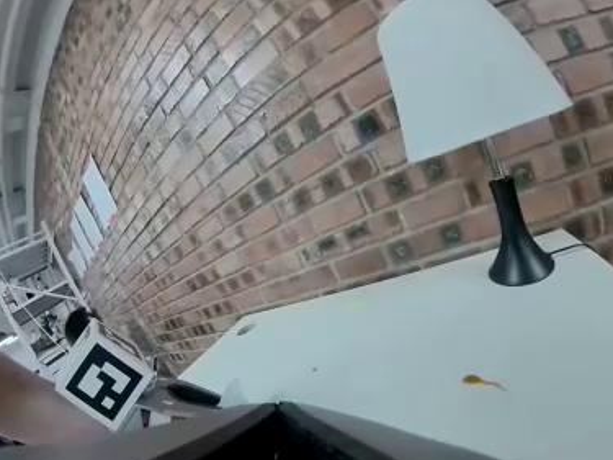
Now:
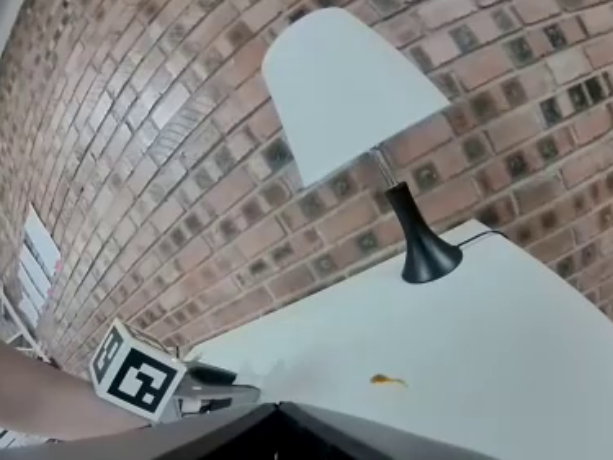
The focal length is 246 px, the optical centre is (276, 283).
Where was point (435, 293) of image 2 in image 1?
[529, 299]
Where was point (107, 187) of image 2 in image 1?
[175, 143]
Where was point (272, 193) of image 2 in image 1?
[356, 168]
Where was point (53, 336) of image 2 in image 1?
[98, 288]
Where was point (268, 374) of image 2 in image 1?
[336, 356]
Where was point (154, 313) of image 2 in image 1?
[207, 277]
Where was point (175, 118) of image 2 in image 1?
[259, 77]
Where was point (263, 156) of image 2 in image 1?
[354, 126]
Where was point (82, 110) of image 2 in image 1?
[156, 63]
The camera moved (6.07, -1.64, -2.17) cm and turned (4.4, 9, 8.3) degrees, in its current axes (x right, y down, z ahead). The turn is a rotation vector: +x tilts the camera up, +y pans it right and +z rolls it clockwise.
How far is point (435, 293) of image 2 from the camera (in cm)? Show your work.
Same point in image 1: (529, 299)
Lens distortion: too large to triangulate
Depth ≈ 28.4 cm
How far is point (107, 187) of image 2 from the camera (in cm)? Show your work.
Same point in image 1: (175, 143)
Lens distortion: too large to triangulate
Depth ≈ 61.0 cm
